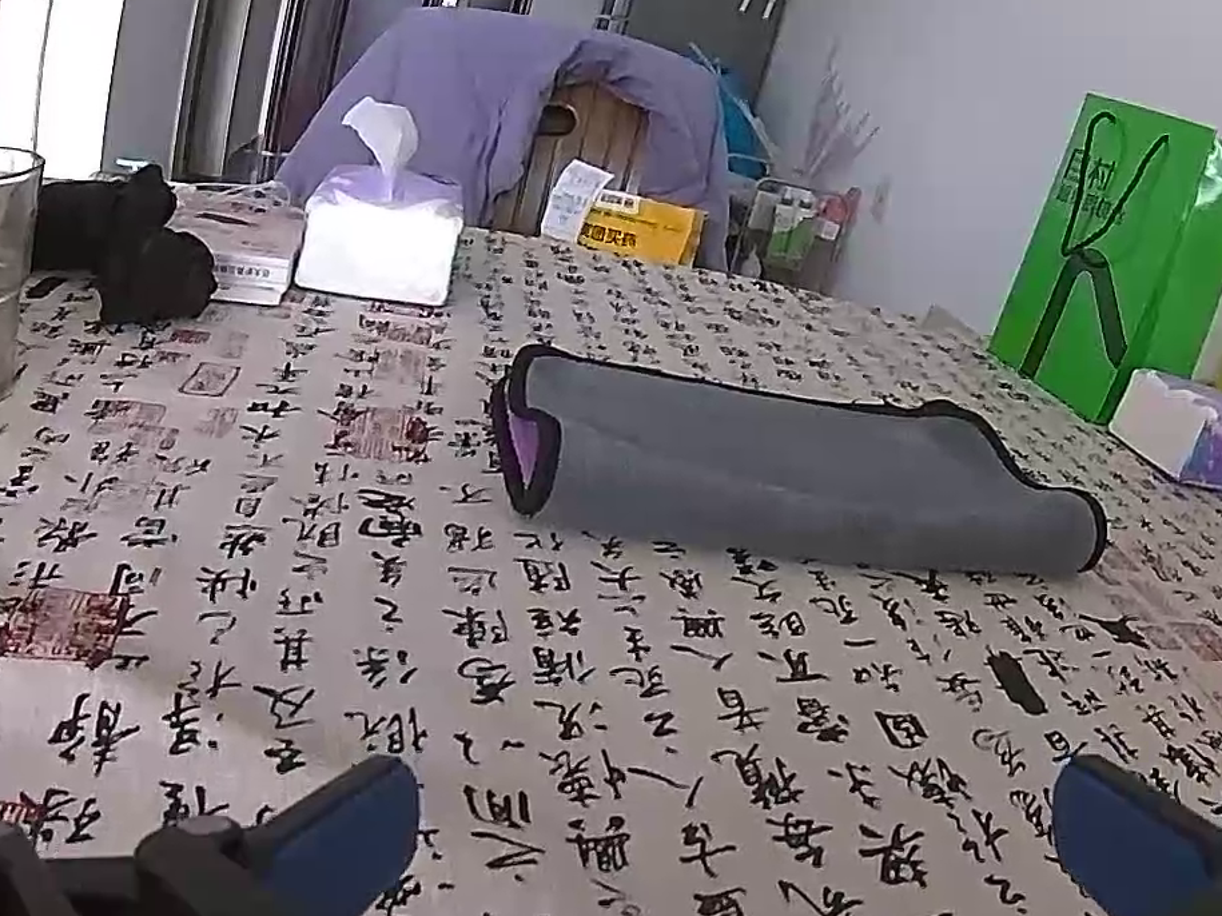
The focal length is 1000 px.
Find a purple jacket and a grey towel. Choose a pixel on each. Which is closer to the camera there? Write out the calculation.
Purple jacket: at (478, 79), depth ≈ 113.2 cm
Grey towel: at (635, 453), depth ≈ 42.2 cm
Comparison: 42.2 < 113.2
Closer to the camera: grey towel
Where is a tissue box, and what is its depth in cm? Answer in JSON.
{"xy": [1198, 434], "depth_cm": 70.5}
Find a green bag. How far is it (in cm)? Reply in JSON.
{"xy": [1117, 290], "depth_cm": 80.6}
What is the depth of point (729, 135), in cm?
264.2
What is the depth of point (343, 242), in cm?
58.1
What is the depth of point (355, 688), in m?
0.292
